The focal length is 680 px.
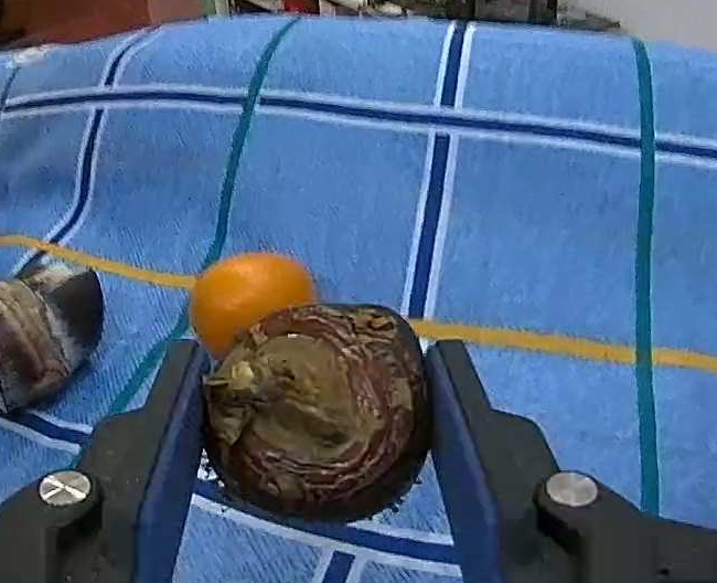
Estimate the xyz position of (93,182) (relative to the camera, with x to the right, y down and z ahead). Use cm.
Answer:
(-11.9, -4.6, 28.4)

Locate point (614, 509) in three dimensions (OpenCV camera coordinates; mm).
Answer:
(32, 28, 78)

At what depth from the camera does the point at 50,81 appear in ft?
1.003

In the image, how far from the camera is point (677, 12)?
1257 mm

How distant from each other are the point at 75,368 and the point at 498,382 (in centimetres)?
13.5

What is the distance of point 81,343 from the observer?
0.206 meters

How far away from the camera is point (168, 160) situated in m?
0.271

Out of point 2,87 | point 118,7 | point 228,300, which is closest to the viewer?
point 228,300

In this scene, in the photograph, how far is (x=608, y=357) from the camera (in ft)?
0.695

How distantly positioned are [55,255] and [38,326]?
7.8cm

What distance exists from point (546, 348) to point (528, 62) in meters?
0.117

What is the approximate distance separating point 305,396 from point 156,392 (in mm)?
23

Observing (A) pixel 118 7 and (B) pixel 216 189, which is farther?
(A) pixel 118 7

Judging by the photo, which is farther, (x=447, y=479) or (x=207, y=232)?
(x=207, y=232)

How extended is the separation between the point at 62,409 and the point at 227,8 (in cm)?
240.9

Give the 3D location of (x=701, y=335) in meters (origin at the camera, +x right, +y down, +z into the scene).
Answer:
(0.118, 0.019, 0.213)

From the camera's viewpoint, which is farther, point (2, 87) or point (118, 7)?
point (118, 7)

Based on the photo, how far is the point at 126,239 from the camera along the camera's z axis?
0.267 m

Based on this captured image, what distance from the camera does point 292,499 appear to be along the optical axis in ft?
0.340

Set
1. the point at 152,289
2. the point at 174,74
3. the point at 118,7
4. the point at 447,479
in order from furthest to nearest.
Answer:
the point at 118,7, the point at 174,74, the point at 152,289, the point at 447,479

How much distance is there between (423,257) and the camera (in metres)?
0.237

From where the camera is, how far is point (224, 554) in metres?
0.168

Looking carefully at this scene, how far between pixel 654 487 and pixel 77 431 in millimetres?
171
